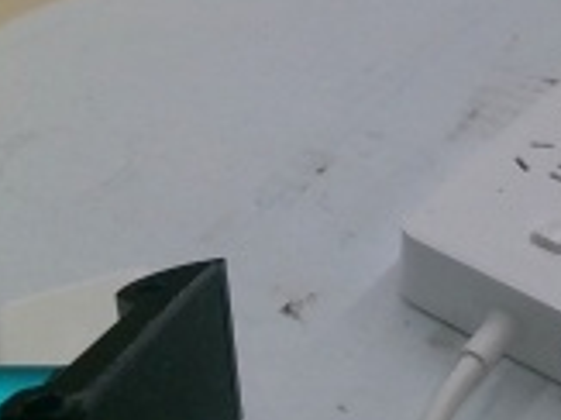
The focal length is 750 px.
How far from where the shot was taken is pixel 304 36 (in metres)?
0.40

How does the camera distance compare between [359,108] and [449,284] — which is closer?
[449,284]

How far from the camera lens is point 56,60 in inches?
15.55

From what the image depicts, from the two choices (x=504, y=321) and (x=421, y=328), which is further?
(x=421, y=328)

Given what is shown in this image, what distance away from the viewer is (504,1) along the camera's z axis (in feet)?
1.34

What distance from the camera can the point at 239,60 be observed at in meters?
0.38

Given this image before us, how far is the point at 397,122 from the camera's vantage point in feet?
1.07

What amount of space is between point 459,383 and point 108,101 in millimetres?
223

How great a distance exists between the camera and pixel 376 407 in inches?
8.41

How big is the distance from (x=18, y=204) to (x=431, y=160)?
157 millimetres

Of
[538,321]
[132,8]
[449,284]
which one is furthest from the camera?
[132,8]

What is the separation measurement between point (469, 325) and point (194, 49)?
22.4 centimetres

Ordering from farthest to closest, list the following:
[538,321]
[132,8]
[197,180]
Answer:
[132,8]
[197,180]
[538,321]

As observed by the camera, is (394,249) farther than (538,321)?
Yes

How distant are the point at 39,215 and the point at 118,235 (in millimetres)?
34

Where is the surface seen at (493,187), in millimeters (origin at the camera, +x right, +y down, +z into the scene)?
(70, -8, 239)

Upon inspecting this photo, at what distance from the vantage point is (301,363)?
23.1cm

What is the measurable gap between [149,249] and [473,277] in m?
0.12

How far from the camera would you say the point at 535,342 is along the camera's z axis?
20.6 centimetres

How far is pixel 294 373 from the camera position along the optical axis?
228 mm

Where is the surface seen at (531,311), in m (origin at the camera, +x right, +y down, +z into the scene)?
(0.070, 0.028, 0.201)

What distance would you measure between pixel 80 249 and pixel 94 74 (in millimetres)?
125

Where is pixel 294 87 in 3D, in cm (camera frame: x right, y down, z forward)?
(0.8, -5.5, 35.7)
